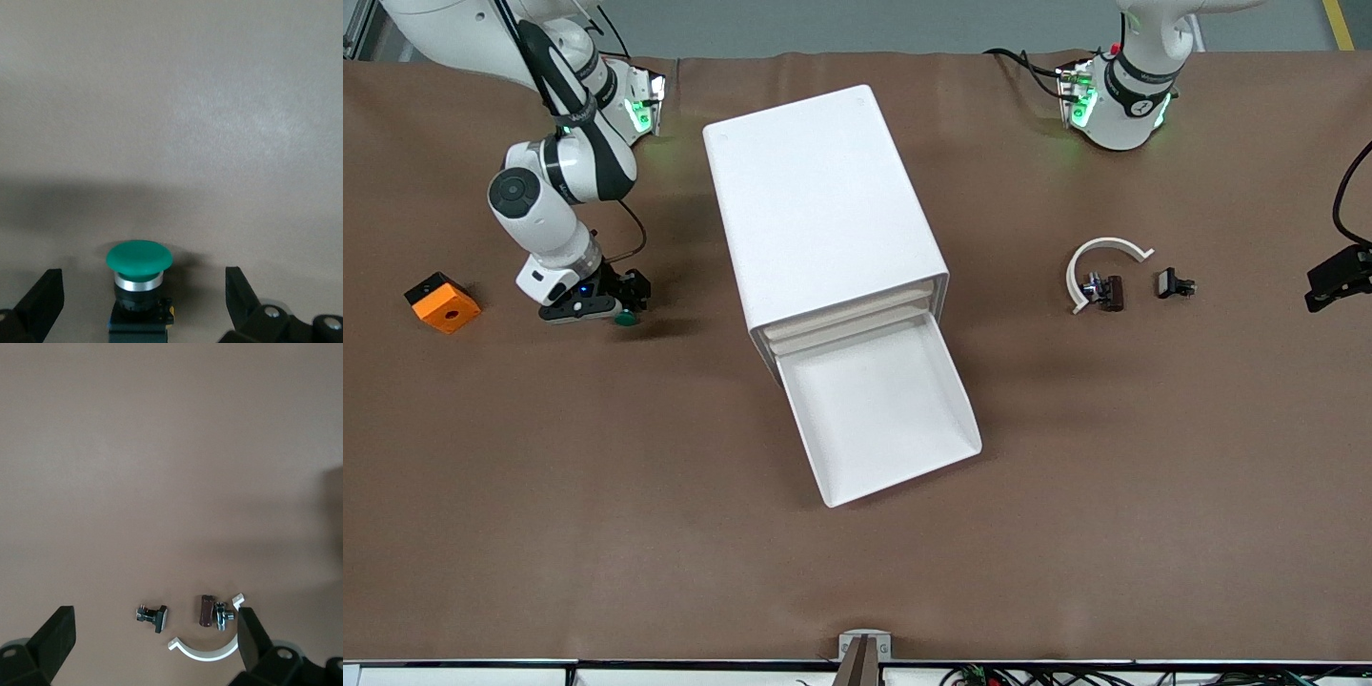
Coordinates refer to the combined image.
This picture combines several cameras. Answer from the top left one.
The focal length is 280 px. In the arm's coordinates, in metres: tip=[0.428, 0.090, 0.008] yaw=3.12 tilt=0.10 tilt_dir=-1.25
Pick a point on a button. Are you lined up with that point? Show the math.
Button: pixel (139, 261)
Where the gripper would land: (144, 273)
Gap right in the image ≈ -0.001 m
Gap up in the image ≈ 0.011 m
Image right, in the arm's axes = (cos(yaw), sin(yaw)) = (cos(3.12), sin(3.12)) = (-1.000, 0.022)
Image up, in the arm's axes = (-sin(yaw), cos(yaw)) = (-0.022, -1.000)
Move = gap right × image right + gap up × image up = -0.001 × (-1.000, 0.022) + 0.011 × (-0.022, -1.000) = (0.001, -0.011) m
Target = tip + move = (0.428, 0.090) + (0.001, -0.011) = (0.429, 0.079) m
Length of the move = √(0.001² + (-0.011)²) = 0.011 m
Lined up (within 0.02 m)? 0.011 < 0.02, so yes
